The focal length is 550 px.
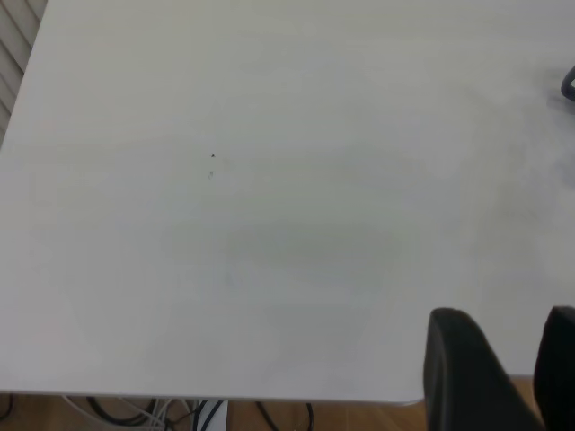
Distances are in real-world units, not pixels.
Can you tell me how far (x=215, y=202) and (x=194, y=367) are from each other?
15.5cm

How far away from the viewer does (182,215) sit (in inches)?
20.30

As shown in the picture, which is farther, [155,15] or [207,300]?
[155,15]

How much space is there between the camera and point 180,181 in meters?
0.533

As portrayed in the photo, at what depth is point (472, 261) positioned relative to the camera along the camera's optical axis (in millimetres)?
485

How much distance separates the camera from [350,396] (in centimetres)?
43.6

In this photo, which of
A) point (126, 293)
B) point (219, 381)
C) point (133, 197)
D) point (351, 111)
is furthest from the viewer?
point (351, 111)

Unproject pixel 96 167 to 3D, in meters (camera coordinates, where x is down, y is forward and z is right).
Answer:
(-0.054, 0.544, -0.193)

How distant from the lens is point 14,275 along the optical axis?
49.3 centimetres

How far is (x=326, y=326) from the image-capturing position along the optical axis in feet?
1.518

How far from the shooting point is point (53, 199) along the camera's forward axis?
528 millimetres

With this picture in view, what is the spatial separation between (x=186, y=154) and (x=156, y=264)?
12.0cm

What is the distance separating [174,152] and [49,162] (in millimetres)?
122

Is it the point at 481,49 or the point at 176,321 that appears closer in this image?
the point at 176,321

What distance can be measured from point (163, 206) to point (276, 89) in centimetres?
17.5

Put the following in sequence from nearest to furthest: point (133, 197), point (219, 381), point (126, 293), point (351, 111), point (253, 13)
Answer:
point (219, 381)
point (126, 293)
point (133, 197)
point (351, 111)
point (253, 13)

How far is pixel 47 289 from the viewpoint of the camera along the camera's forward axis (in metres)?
0.486

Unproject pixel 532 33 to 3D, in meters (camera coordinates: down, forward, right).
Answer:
(-0.207, 0.609, 0.261)

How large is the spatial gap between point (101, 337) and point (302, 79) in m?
0.326

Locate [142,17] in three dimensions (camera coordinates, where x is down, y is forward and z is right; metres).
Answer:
(-0.235, 0.637, -0.173)

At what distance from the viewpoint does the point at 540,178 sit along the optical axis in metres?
0.523

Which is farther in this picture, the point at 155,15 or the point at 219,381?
the point at 155,15

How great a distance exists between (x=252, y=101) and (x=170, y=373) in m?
0.287
